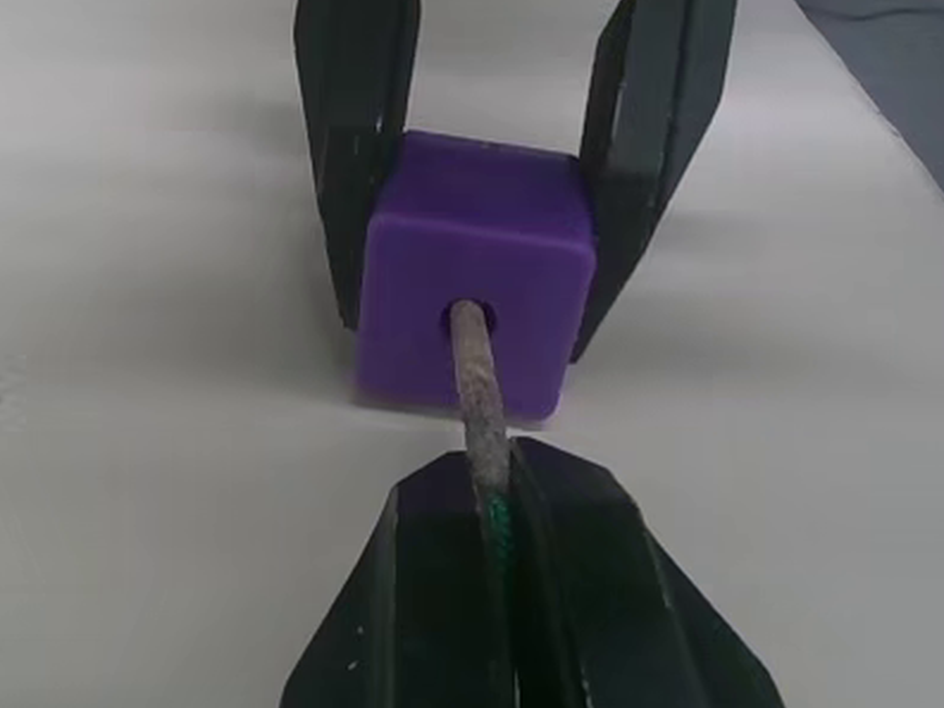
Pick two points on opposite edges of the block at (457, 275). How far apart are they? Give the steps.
Actual size ≈ 2.9 cm
Edge pixels: (364, 261), (588, 296)
Size in pixels = √((588 − 364)² + (296 − 261)²) = 227 px
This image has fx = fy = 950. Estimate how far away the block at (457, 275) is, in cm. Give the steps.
Distance from the camera = focal length × actual size ÷ size in pixels = 950 × 2.9 ÷ 227 = 12.1 cm
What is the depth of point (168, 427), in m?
0.13
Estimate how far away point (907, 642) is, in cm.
11.5
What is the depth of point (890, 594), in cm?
12.0
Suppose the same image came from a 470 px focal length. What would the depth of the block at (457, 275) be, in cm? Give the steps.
Distance from the camera = focal length × actual size ÷ size in pixels = 470 × 2.9 ÷ 227 = 6.0 cm
